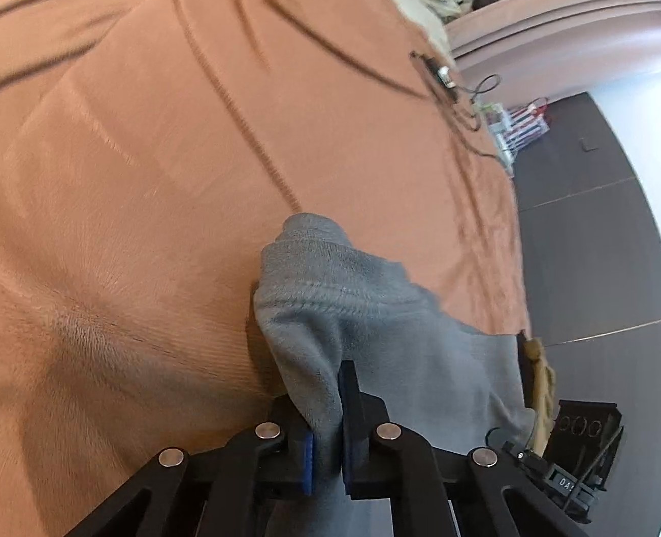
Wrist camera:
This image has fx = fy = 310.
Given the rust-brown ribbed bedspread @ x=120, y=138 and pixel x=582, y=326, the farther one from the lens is pixel x=582, y=326.
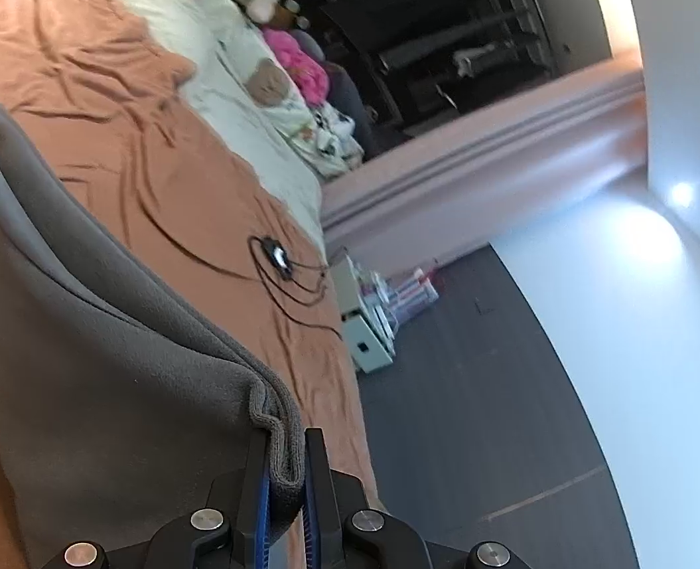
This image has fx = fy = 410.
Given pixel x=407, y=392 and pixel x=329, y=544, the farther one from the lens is pixel x=407, y=392.
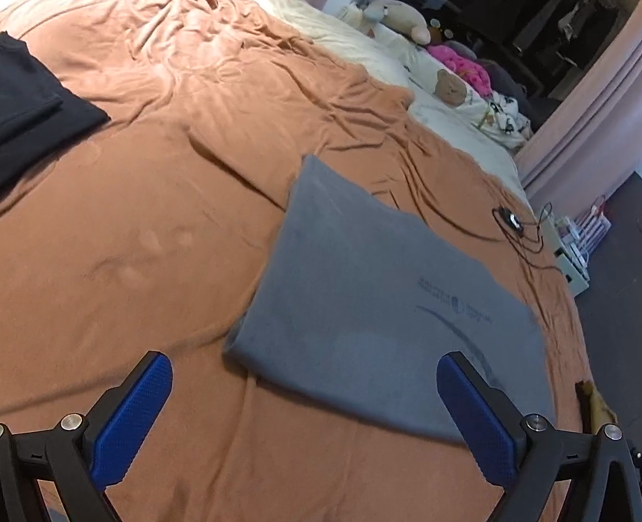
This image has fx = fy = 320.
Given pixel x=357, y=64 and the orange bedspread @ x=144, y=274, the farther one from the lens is pixel x=357, y=64.
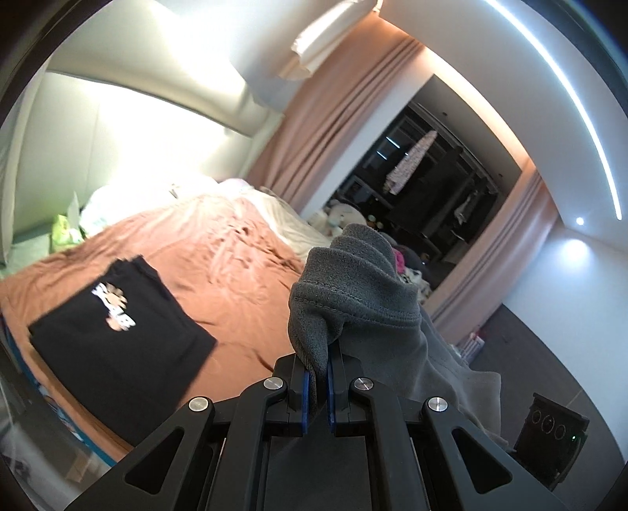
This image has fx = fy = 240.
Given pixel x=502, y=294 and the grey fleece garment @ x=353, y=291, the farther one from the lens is pixel x=502, y=294.
